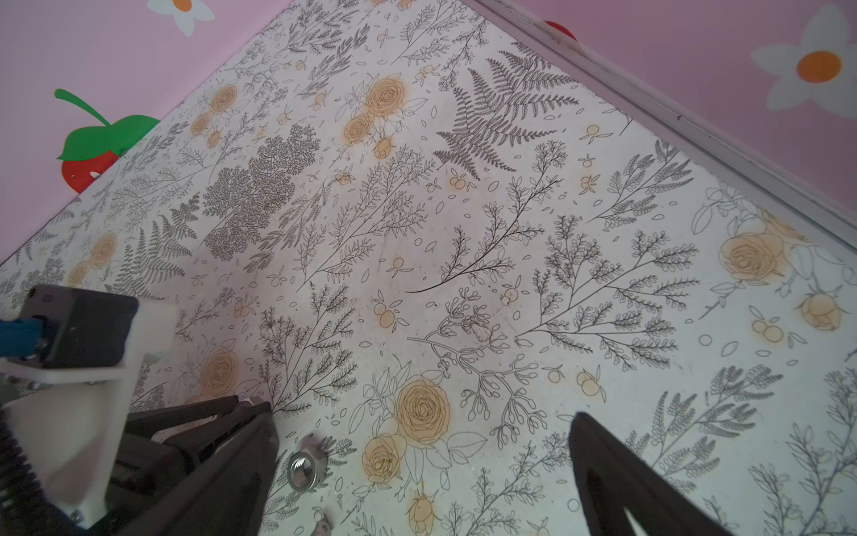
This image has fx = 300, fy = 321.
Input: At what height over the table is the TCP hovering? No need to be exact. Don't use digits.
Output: Twelve centimetres
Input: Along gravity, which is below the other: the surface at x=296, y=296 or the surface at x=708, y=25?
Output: The surface at x=296, y=296
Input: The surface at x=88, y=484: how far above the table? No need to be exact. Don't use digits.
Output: Twelve centimetres
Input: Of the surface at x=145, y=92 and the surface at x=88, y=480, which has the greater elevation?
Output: The surface at x=88, y=480
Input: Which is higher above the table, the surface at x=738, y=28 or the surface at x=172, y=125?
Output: The surface at x=738, y=28
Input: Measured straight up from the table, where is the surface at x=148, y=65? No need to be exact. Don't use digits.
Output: Three centimetres
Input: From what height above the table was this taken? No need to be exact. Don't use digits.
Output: Twenty-two centimetres
